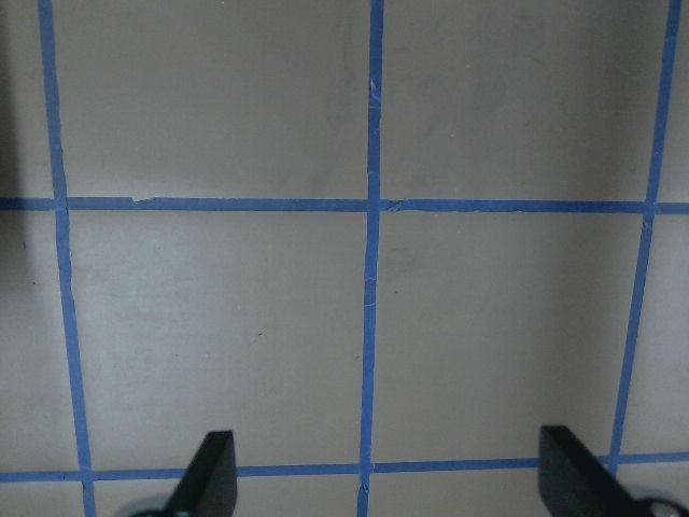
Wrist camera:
Operator: So which is further, the spot at pixel column 542, row 494 or the spot at pixel column 493, row 341?
Robot: the spot at pixel column 493, row 341
Operator: How far is the spot at pixel column 398, row 209 from where the picture was taken? Round it.
Robot: 41 centimetres
Operator: How far is the spot at pixel column 546, row 223 from me, looking through this camera? Round it.
Robot: 43 centimetres
Operator: Please report the distance between the lens and the spot at pixel column 497, row 189. Round it.
Robot: 42 centimetres
Operator: Looking at this photo, what's the depth of the spot at pixel column 520, row 366? Round it.
Robot: 45 centimetres
Operator: How far does the spot at pixel column 493, row 341 sit from the spot at pixel column 542, row 494? Round it.
Robot: 31 centimetres
Operator: Range to the spot at pixel column 183, row 298? Round it.
Robot: 42 centimetres
